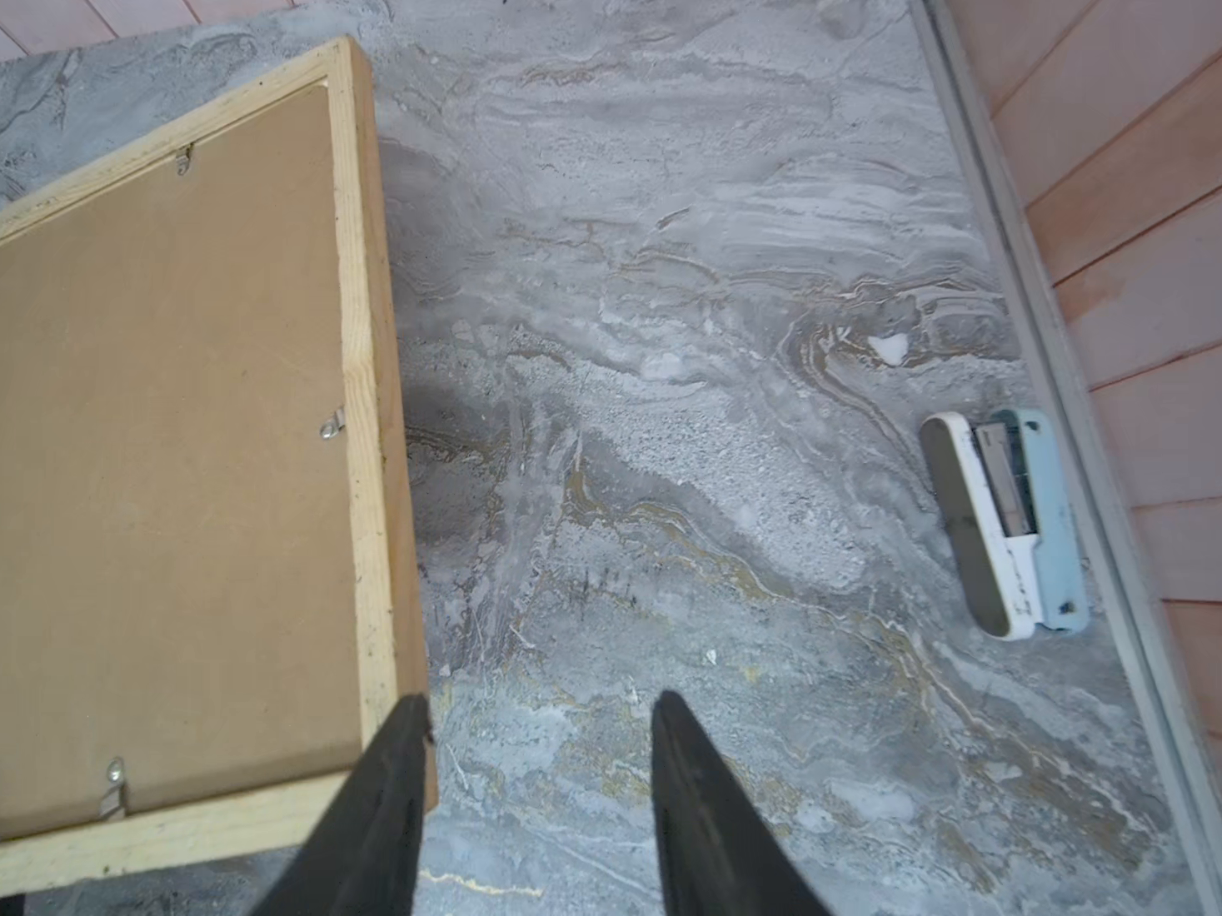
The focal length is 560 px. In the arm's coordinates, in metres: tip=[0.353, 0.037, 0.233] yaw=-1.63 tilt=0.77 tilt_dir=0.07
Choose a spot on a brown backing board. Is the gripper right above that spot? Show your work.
Brown backing board: at (72, 515)
Going straight down, the gripper lands at: (581, 630)
Offset right in the image ≈ -0.223 m
Offset up in the image ≈ 0.050 m
Image right, in the arm's axes = (cos(yaw), sin(yaw)) = (cos(-1.63), sin(-1.63)) = (-0.059, -0.998)
Image up, in the arm's axes = (-sin(yaw), cos(yaw)) = (0.998, -0.059)
Move = offset right · image right + offset up · image up = -0.223 · (-0.059, -0.998) + 0.050 · (0.998, -0.059) = (0.063, 0.220) m
Target = tip + move = (0.353, 0.037) + (0.063, 0.220) = (0.416, 0.257) m
Distance to move = √(0.063² + 0.220²) = 0.229 m
Lined up (within 0.02 m)? 0.229 ≥ 0.02, so no
